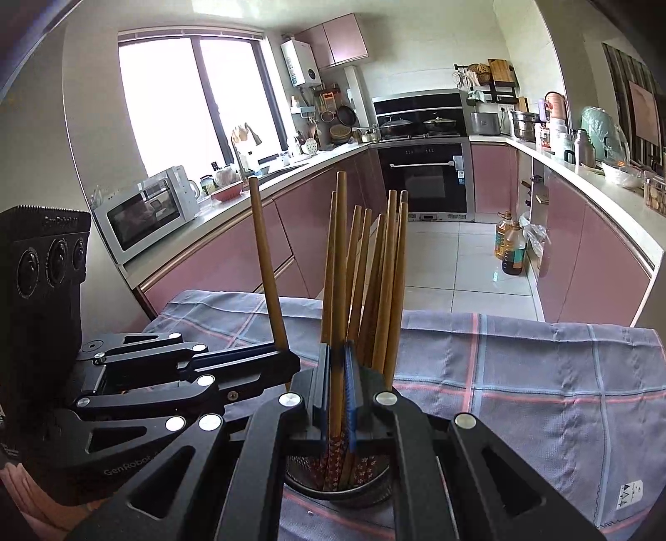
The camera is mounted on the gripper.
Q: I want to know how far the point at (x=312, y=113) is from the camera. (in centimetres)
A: about 206.6cm
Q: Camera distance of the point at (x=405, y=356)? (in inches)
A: about 10.6in
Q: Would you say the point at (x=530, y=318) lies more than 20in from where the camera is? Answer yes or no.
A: yes
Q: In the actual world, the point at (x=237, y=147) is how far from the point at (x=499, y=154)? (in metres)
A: about 1.977m
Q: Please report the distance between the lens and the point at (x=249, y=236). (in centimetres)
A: about 101.1cm
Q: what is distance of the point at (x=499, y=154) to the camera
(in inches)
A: about 60.4in
